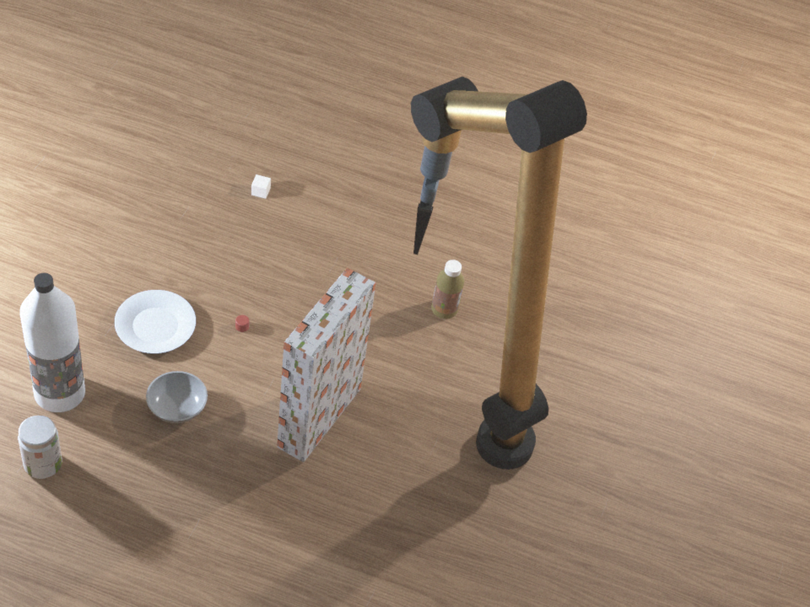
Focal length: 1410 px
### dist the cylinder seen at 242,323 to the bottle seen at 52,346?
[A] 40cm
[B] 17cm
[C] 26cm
A

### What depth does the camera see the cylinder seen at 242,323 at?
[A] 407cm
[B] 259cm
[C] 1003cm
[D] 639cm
B

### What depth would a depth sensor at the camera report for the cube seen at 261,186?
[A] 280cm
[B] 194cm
A

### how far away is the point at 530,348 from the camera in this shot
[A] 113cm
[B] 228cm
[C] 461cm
B

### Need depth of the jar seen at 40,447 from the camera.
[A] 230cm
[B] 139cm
A

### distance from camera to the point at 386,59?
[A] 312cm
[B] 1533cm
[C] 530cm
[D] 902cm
A

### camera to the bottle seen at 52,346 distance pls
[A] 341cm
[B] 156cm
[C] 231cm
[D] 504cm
C

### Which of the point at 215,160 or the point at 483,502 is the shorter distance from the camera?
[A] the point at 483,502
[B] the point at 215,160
A

